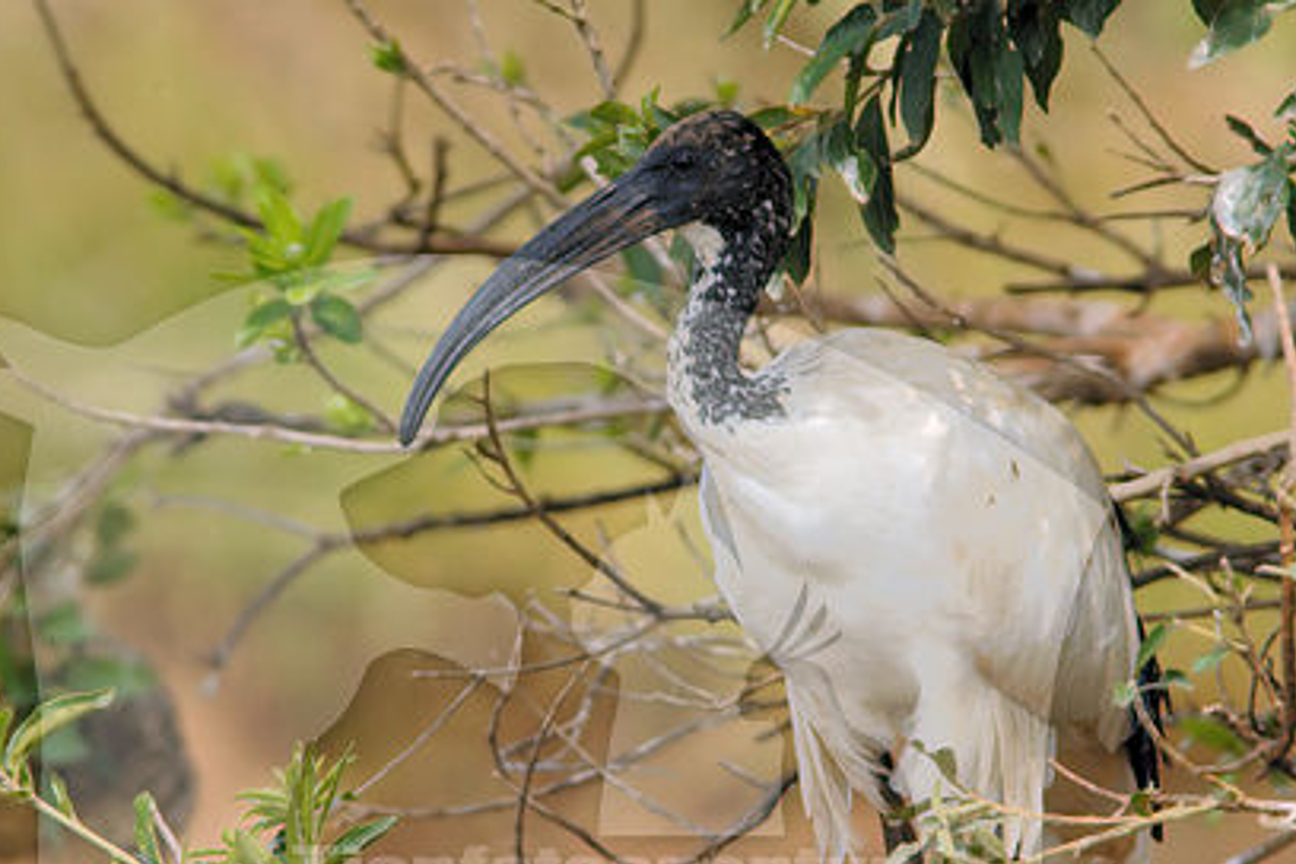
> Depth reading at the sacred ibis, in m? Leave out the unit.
1.50
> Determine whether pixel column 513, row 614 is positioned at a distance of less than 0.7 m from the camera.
no
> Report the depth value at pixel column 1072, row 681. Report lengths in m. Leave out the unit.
1.60
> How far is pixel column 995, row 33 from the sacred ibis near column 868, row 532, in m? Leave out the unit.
0.23
